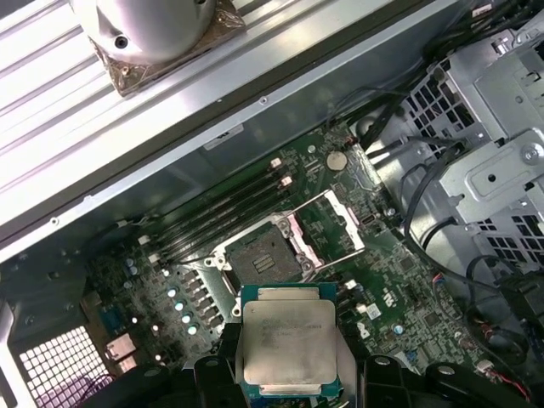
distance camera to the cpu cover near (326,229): 33.5 cm
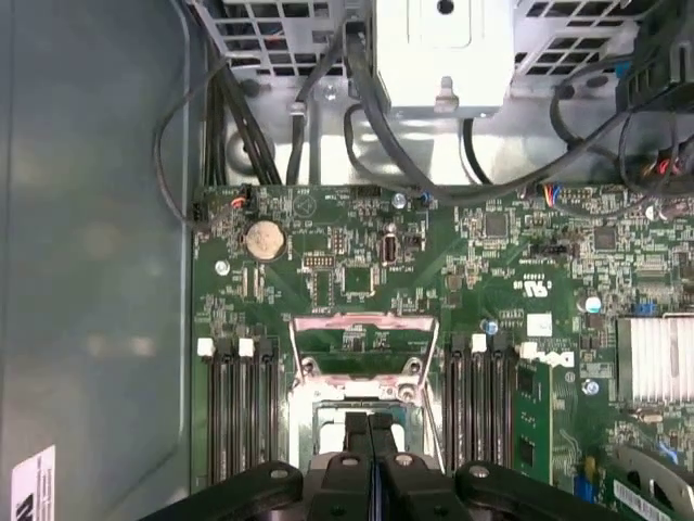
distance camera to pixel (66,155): 12.4 cm
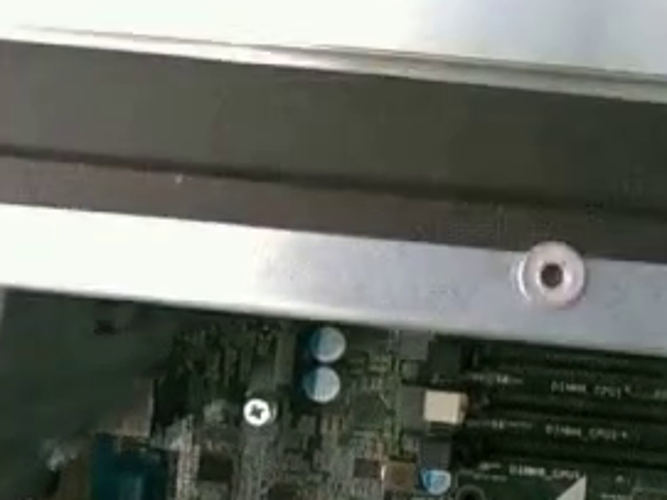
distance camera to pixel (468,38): 24.5 cm
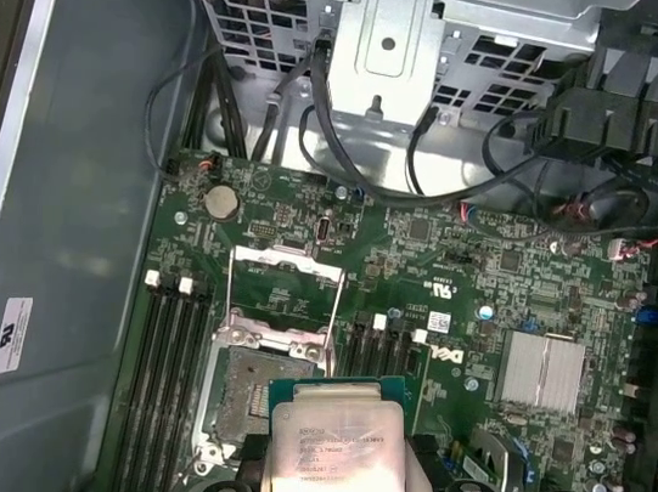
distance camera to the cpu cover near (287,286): 29.5 cm
